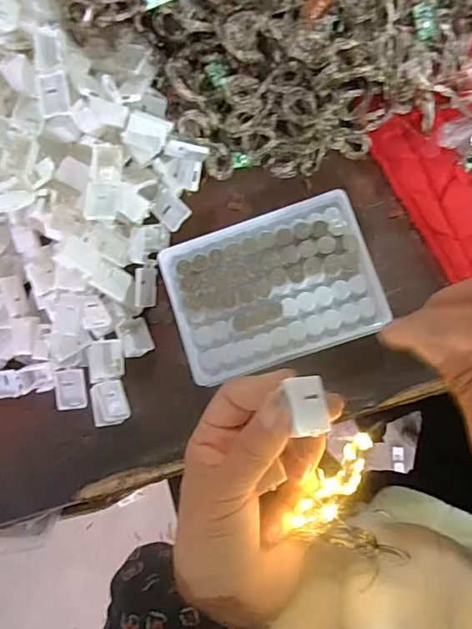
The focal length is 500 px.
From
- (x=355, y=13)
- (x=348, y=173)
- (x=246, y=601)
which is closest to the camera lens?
(x=246, y=601)

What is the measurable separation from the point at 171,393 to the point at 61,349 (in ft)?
0.265

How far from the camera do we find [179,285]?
0.332 metres

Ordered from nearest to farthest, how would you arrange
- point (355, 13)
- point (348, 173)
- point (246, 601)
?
point (246, 601) < point (355, 13) < point (348, 173)

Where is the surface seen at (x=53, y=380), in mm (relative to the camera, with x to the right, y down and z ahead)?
(-127, 46, 351)

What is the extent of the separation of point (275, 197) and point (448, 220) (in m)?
0.117

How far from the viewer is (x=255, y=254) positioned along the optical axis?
12.96 inches

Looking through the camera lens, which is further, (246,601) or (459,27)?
(459,27)

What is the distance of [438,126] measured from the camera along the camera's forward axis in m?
0.342

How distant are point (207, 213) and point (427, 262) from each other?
156 millimetres

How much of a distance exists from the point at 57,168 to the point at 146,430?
0.188 meters

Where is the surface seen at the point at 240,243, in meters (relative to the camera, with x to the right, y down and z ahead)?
(0.003, -0.046, 0.328)

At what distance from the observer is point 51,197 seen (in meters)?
0.335

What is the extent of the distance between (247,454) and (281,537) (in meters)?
0.051

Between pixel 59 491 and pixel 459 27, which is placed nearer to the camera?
pixel 459 27

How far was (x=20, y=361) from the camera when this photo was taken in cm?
36.6

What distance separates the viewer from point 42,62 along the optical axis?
32.4 cm

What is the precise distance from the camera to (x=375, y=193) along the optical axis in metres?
0.348

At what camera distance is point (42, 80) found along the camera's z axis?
323 millimetres

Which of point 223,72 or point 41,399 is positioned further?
point 41,399

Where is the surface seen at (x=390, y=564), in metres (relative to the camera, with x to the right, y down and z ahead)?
(0.079, 0.127, 0.256)

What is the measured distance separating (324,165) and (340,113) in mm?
35

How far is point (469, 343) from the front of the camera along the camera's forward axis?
0.196 metres
